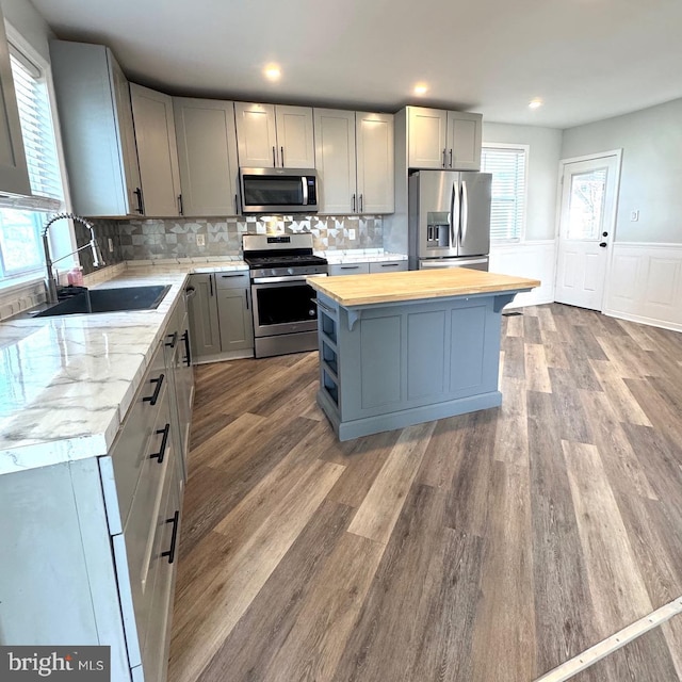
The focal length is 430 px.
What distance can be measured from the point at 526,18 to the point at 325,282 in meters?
2.07

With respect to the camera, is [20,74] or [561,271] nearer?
[20,74]

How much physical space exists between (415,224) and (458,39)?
179cm

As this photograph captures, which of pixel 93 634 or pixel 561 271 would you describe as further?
pixel 561 271

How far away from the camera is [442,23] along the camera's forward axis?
2732mm

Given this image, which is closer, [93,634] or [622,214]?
[93,634]

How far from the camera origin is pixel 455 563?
1.64 meters

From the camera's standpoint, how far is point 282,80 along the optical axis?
3.66 meters

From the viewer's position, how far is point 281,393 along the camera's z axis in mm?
3301

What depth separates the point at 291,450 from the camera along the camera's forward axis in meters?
2.49

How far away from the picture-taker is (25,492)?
76 cm

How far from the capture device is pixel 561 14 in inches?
104

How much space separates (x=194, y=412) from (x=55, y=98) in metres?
2.20

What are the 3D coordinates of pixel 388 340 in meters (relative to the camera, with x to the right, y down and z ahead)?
(0.28, 0.00, 2.56)

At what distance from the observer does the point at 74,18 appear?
8.34ft

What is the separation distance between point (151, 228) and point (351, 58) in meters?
2.39

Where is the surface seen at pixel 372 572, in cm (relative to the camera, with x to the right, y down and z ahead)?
(12, 86, 161)

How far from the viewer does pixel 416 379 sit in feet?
8.87

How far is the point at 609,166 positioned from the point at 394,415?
4.85 meters

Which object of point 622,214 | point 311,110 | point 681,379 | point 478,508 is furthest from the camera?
point 622,214

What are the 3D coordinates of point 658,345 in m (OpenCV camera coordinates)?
(3.18, 0.05, 4.32)

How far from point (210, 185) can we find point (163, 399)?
308 centimetres

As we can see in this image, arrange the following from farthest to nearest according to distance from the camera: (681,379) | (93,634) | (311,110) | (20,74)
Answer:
(311,110) → (681,379) → (20,74) → (93,634)
